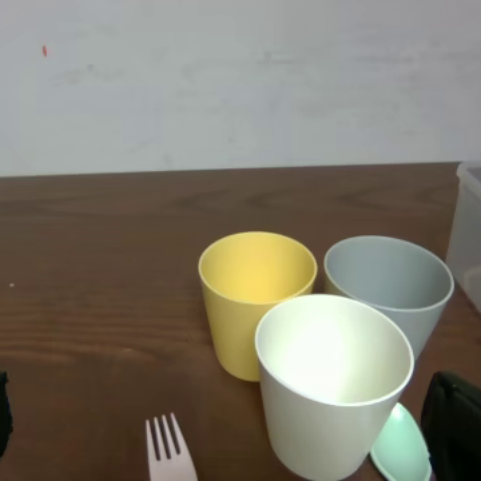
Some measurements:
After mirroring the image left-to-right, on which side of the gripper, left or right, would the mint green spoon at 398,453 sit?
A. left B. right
A. left

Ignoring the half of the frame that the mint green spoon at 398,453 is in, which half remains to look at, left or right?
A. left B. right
A. left

